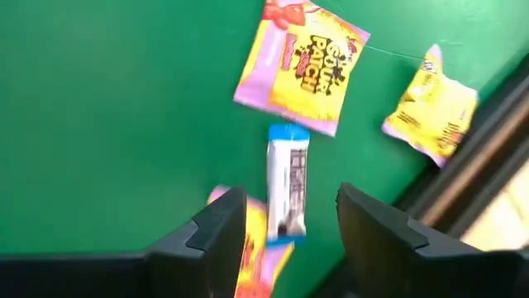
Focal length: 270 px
the white-and-blue bar seen at [288, 192] along-axis offset from the fingertips:
8.2 cm
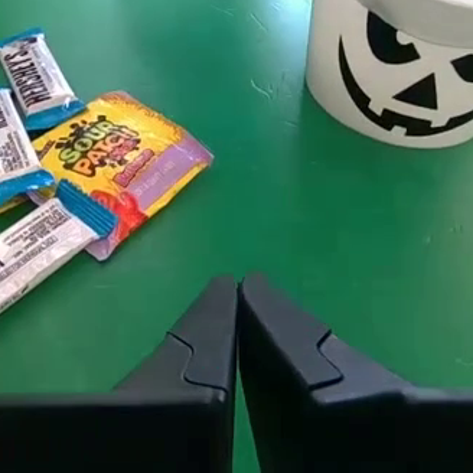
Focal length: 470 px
the white bucket seen at [447, 41] along-axis offset from the fingertips:
11.2 cm
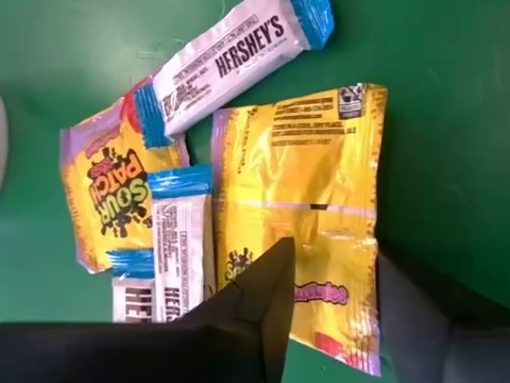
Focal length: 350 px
the Sour Patch packet seen at [106, 197] along-axis offset from the fingertips:
4.4 cm
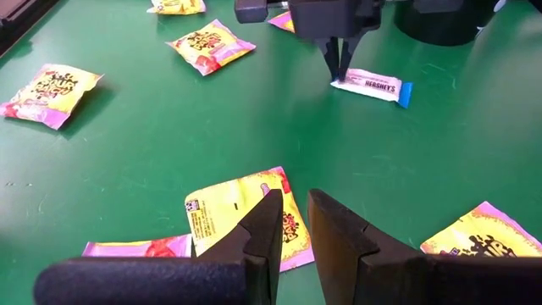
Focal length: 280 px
the white-and-blue bar seen at [372, 86] along-axis offset from the fingertips:
21.0 cm
